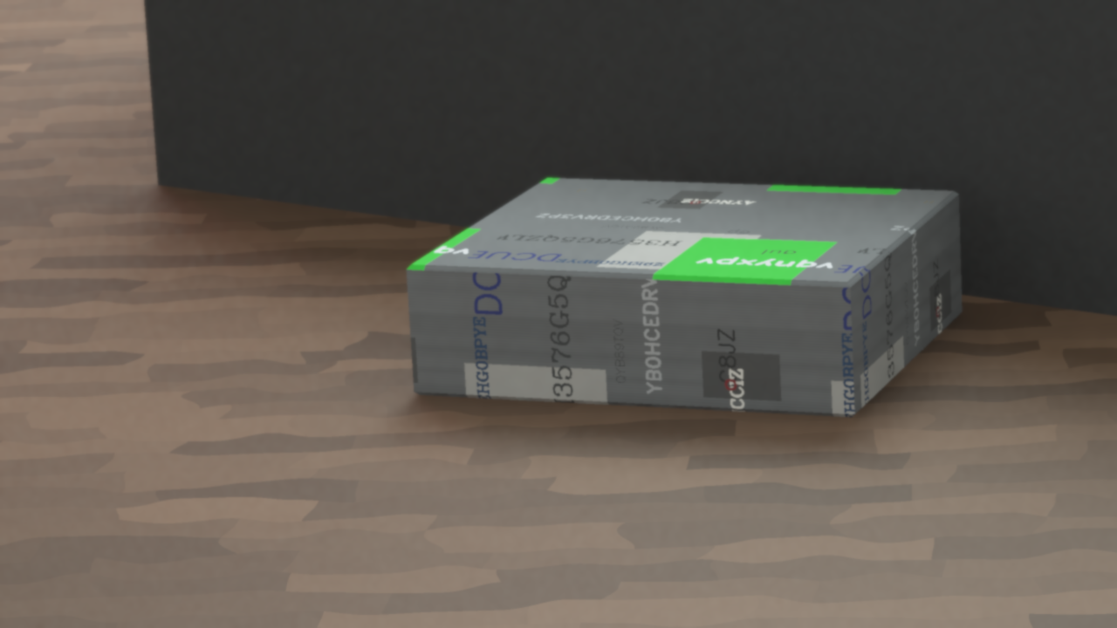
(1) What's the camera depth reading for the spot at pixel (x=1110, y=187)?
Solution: 81.4 cm
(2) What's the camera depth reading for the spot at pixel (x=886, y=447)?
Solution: 74.2 cm
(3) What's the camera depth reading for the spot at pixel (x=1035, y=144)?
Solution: 82.2 cm
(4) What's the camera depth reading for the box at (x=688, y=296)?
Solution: 76.5 cm
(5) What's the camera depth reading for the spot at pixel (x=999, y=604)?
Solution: 65.6 cm
